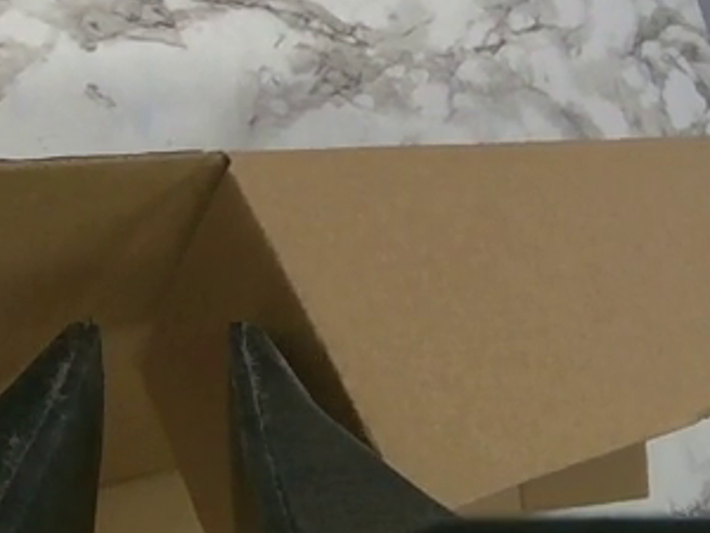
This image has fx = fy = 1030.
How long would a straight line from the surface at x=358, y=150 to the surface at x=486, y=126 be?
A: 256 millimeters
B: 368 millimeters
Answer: B: 368 millimeters
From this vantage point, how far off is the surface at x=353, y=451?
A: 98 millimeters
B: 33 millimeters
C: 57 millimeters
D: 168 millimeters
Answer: A: 98 millimeters
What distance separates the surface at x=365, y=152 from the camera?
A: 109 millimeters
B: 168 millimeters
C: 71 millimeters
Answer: B: 168 millimeters
